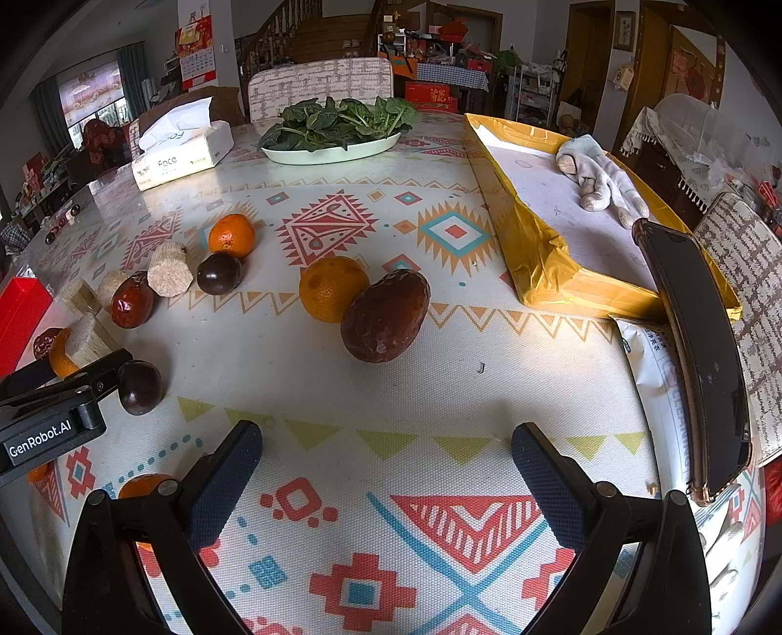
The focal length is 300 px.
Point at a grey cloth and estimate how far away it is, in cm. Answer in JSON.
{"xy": [598, 180], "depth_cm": 22.9}
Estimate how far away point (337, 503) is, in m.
0.098
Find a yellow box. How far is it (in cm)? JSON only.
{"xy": [537, 243], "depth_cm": 13.0}
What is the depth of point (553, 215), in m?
0.216
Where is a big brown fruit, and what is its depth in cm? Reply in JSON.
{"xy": [385, 315], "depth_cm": 11.6}
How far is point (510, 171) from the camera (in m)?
0.267
